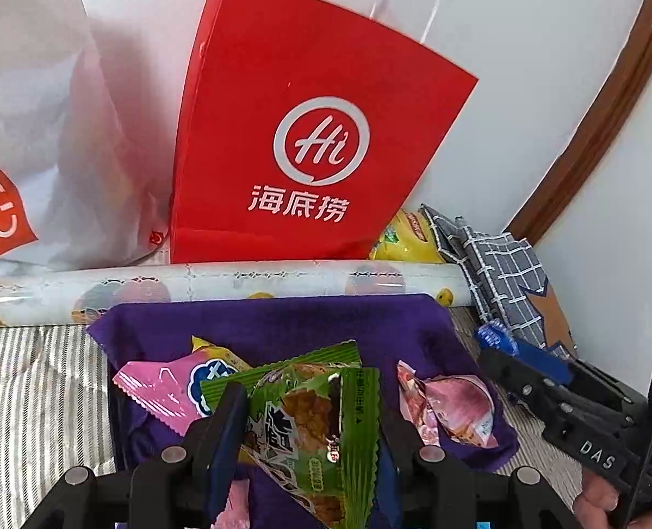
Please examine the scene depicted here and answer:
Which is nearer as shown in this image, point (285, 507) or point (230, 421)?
point (230, 421)

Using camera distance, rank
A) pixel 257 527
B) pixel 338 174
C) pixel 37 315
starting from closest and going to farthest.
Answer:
pixel 257 527 → pixel 37 315 → pixel 338 174

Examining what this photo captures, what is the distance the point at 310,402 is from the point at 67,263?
238 millimetres

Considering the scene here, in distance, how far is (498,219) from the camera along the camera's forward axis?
0.65 m

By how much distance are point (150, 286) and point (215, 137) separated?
4.93 inches

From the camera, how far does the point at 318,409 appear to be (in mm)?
81

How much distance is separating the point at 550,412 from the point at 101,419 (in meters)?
0.28

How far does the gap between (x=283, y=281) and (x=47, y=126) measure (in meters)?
0.23

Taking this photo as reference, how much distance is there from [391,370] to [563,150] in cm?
60.7

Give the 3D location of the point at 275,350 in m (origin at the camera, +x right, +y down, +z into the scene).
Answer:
(-0.043, 0.073, 0.276)

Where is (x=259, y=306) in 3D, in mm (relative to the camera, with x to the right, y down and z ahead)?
(-55, 35, 275)

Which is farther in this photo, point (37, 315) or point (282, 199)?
point (282, 199)

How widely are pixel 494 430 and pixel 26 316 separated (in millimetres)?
427

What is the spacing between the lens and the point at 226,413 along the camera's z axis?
86 mm

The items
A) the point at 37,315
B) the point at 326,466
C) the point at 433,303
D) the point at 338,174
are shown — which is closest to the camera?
the point at 326,466

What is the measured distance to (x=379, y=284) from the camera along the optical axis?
0.35 metres

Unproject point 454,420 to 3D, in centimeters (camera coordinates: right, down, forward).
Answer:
(11.4, 13.1, 25.2)

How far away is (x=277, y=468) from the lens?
0.305 feet

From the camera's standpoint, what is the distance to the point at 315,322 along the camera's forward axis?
0.31 meters

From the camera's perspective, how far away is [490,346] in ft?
0.60

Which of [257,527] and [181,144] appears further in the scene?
[181,144]

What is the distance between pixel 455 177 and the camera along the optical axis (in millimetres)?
516

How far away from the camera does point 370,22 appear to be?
0.661 ft
